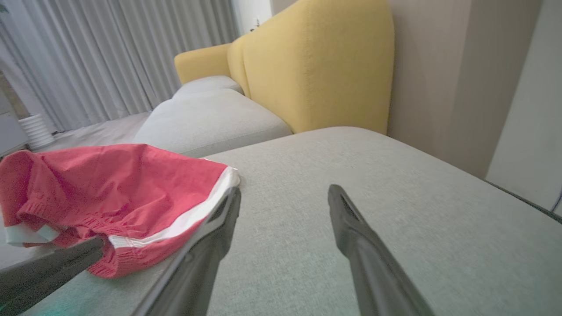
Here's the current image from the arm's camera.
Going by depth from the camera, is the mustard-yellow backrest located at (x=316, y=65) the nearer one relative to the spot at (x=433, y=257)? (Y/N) N
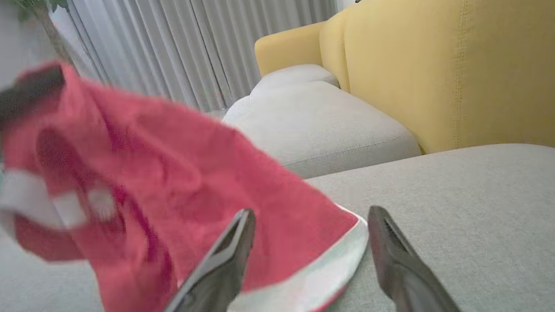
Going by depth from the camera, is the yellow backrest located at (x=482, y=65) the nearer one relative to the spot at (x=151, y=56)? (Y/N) Y
